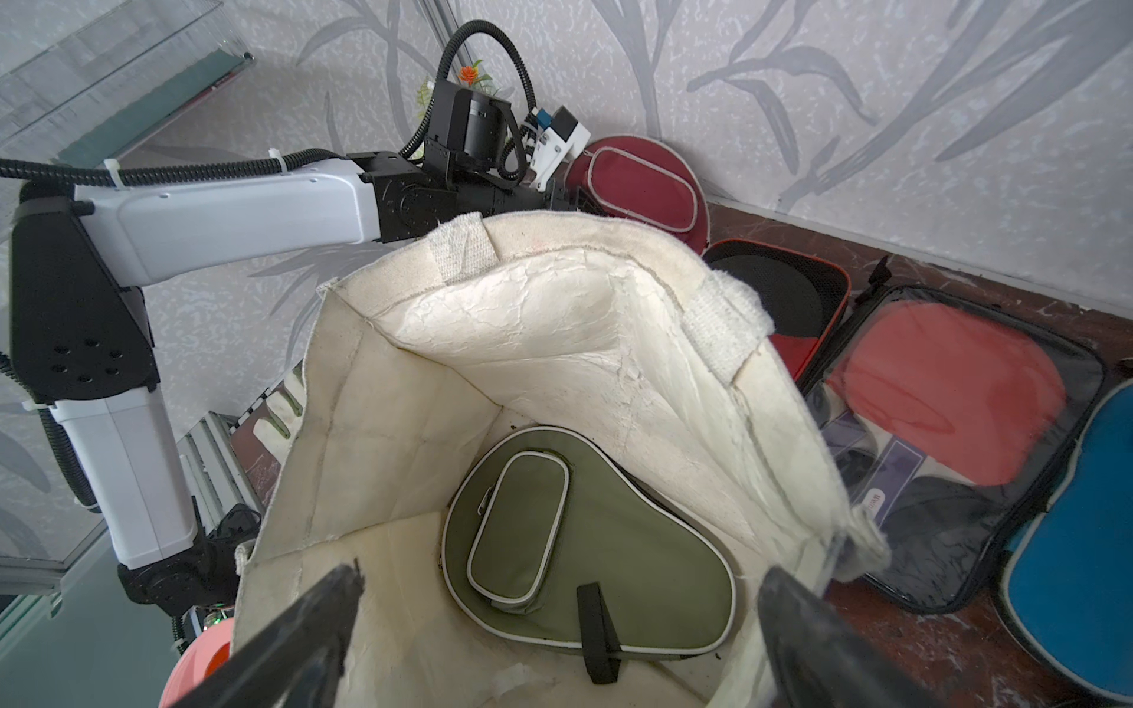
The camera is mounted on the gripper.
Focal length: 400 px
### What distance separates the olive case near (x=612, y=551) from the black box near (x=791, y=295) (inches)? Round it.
13 inches

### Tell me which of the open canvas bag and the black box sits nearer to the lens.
The open canvas bag

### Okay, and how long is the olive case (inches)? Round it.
10 inches

